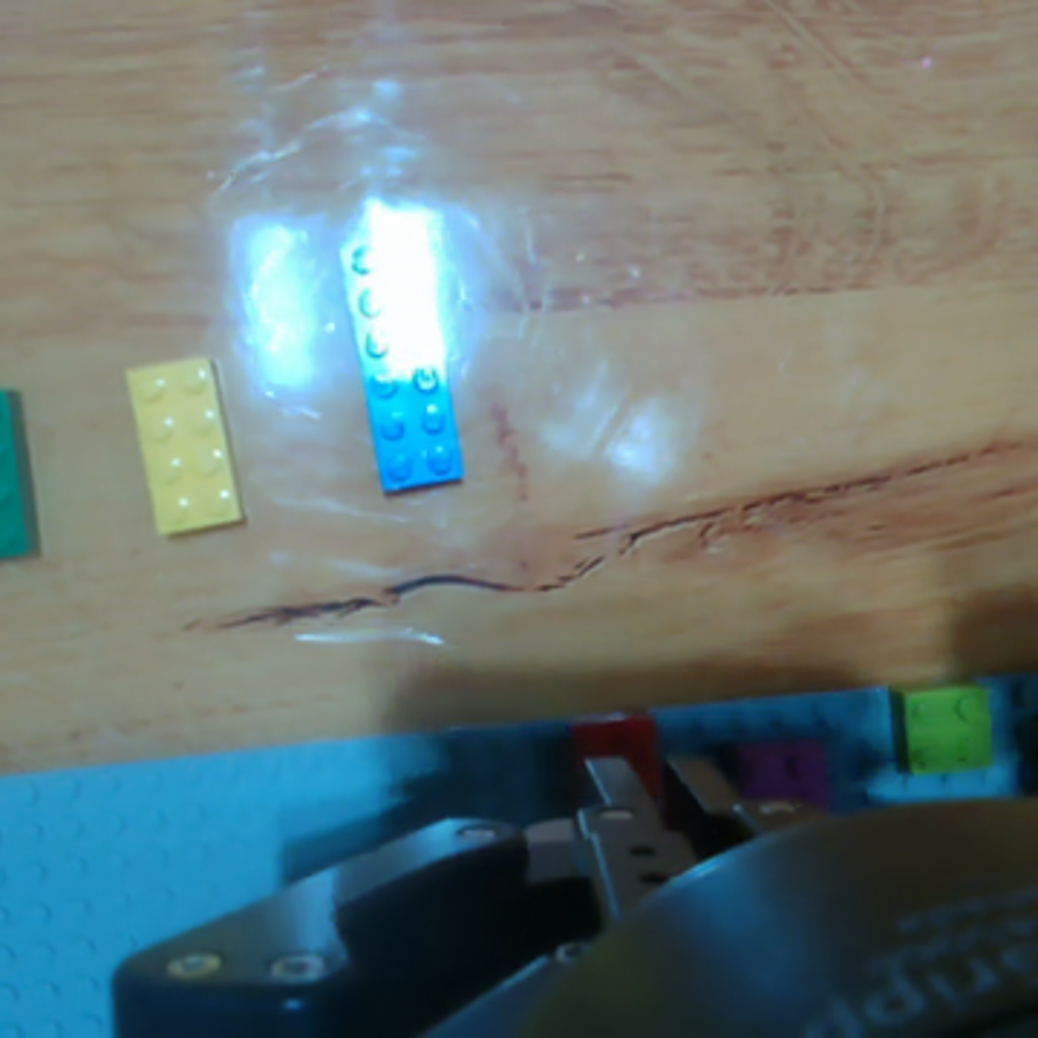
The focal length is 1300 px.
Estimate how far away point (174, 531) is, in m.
0.256
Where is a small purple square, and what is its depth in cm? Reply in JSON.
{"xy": [782, 768], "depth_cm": 25.5}
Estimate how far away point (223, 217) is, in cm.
25.9
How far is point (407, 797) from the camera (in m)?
0.259
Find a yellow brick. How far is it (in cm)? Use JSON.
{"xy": [174, 387], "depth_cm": 25.1}
